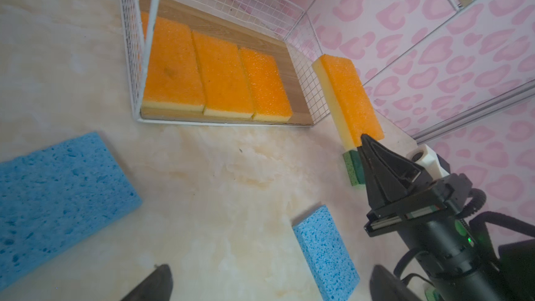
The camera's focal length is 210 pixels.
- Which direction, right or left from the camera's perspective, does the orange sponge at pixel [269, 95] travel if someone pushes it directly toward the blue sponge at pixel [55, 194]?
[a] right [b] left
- b
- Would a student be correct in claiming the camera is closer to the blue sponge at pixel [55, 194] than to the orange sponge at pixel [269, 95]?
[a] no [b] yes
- b
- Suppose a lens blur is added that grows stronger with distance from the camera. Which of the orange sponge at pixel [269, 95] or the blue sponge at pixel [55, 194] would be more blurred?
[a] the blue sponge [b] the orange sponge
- b
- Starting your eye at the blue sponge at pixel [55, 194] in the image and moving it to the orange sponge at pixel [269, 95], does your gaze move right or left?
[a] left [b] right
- b
